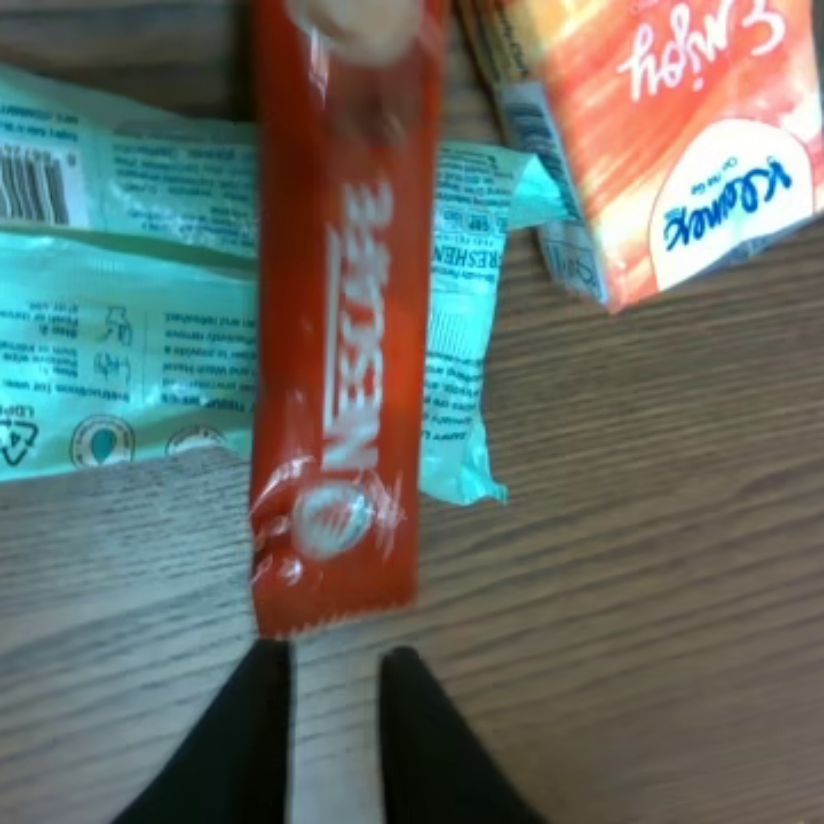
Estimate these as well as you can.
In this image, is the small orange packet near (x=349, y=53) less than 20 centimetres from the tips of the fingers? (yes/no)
yes
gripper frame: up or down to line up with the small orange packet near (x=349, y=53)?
up
